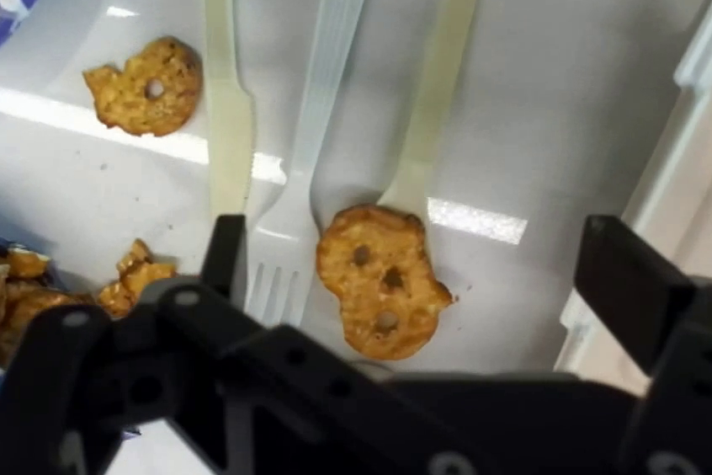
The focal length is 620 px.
| the cookie located at column 374, row 266 width, estimated | 36 mm |
| depth to the cookie located at column 374, row 266 | 226 mm |
